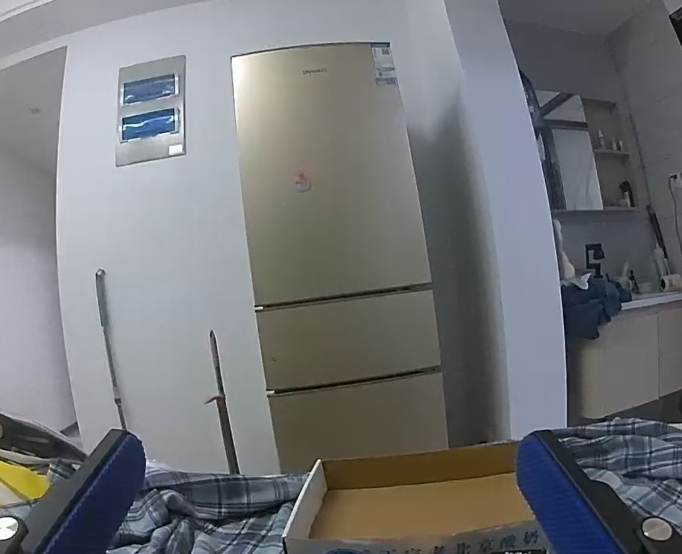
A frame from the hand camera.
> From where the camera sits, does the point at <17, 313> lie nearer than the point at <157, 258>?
No.
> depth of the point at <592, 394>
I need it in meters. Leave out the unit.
1.41
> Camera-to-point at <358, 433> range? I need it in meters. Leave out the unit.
1.25
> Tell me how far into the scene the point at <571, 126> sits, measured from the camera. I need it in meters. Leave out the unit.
1.88
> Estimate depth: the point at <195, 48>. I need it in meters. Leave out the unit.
1.80
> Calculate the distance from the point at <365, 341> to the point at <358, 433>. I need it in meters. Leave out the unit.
0.27
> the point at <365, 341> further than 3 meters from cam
No.
